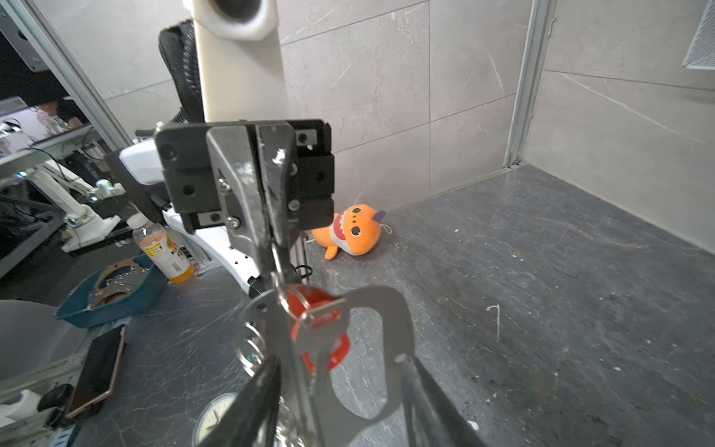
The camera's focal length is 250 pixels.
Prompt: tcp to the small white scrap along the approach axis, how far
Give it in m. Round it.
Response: 0.25 metres

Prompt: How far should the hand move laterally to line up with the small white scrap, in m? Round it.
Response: Right 0.28 metres

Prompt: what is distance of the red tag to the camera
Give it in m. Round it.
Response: 0.10 metres

